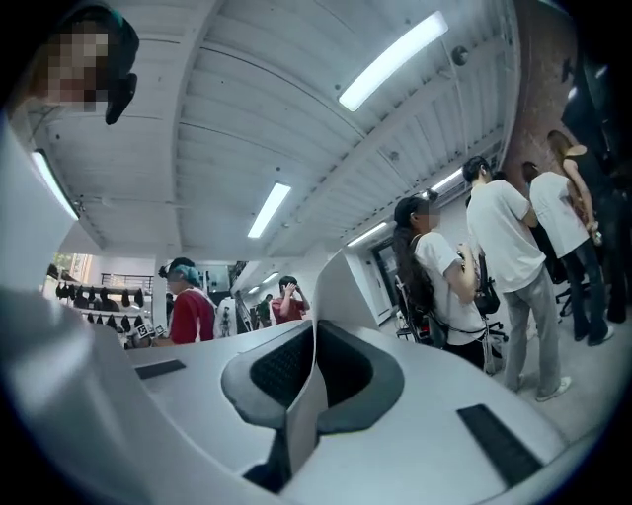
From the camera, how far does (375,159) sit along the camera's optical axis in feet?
6.745

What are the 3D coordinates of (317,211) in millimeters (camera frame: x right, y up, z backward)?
(-15, 725, -3023)

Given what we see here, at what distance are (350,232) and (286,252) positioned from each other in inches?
77.54

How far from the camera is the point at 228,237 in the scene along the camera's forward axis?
9.770ft

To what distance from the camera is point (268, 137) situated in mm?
1413

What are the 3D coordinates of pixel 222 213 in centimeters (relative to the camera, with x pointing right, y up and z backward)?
(-165.4, 57.4, -229.9)

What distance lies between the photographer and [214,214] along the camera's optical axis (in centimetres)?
224.7

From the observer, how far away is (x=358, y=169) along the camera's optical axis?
219.4 cm

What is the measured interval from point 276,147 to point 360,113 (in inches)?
42.37

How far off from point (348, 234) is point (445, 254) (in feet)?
12.764

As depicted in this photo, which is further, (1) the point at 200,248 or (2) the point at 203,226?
(1) the point at 200,248

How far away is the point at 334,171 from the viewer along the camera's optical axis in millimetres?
2096

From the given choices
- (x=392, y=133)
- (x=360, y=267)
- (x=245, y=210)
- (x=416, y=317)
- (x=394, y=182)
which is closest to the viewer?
(x=416, y=317)

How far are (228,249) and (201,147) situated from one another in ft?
8.521

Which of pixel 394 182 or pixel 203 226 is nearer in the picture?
pixel 203 226

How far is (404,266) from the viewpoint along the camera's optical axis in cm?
64.1

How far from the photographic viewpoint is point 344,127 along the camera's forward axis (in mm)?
1508
